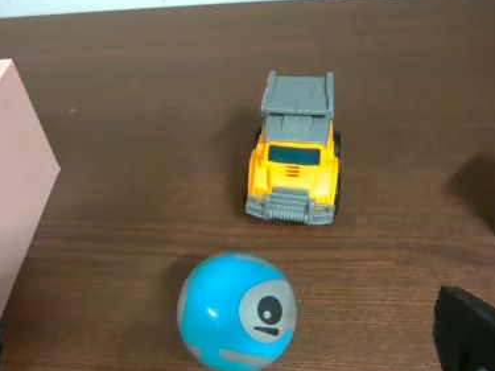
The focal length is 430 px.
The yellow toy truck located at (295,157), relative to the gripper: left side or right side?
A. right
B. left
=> A.
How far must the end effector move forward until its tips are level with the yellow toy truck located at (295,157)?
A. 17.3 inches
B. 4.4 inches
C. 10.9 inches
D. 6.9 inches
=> D.
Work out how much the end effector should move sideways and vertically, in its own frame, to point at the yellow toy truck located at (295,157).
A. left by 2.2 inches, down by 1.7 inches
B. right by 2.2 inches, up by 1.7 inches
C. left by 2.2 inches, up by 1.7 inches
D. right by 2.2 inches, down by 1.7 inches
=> D.
